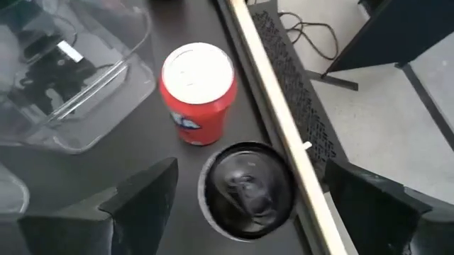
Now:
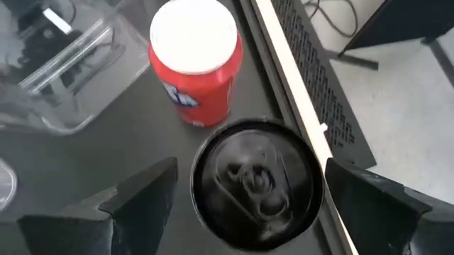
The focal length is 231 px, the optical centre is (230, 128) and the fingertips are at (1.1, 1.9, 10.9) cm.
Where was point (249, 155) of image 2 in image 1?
[243, 168]
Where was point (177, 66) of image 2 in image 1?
[183, 98]
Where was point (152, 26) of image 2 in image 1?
[166, 68]
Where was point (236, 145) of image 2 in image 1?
[233, 161]
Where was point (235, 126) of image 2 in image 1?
[232, 147]
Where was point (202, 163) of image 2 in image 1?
[209, 174]
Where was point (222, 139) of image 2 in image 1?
[223, 156]
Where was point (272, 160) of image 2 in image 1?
[262, 173]
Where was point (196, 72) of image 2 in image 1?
[198, 103]
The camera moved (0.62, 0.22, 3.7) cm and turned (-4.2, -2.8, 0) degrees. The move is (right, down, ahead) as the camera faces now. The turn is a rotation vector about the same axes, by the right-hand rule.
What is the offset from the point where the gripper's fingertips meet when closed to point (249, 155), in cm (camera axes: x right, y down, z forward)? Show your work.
In image 1: (243, 168)
Lens distortion: small
Corrected for the turn = (243, 168) rotated by (4.2, 2.8, 0) degrees = (254, 151)
Disparity in x = 254 - 249 = 5 px, too small to triangulate
Estimated depth ~ 10.1 cm
Right of the camera = (x - centre x) * depth / focal length = (249 - 230) * 10.1 / 231 = 0.8 cm
Down from the camera = (y - centre y) * depth / focal length = (155 - 128) * 10.1 / 231 = 1.2 cm
From the fingertips = (right, down, depth) - fingertips = (0.8, 1.2, 10.1) - (1.1, 1.9, 10.9) = (-0.3, -0.7, -0.8) cm
Between the fingers? yes
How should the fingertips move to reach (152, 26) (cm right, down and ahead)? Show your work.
In image 1: (166, 68)
Lens distortion: small
Corrected for the turn = (166, 68) rotated by (4.2, 2.8, 0) degrees = (177, 50)
Disparity in x = 177 - 152 = 25 px
Pixels from centre = 177 - 230 = -53 px
Depth = (focal length * move right - pixels from centre * move ahead) / disparity = (231 * 0.62 - (-53) * 3.7) / 25 = (143.22 - (-196.1)) / 25 = 339.32 / 25 = 13.6 cm
Right of the camera = (x - centre x) * depth / focal length = (152 - 230) * 13.6 / 231 = -4.6 cm
Down from the camera = (y - centre y) * depth / focal length = (26 - 128) * 13.6 / 231 = -6.0 cm
From the fingertips = (right, down, depth) - fingertips = (-4.6, -6.0, 13.6) - (1.1, 1.9, 10.9) = (-5.7, -7.9, 2.7) cm
Between the fingers? no
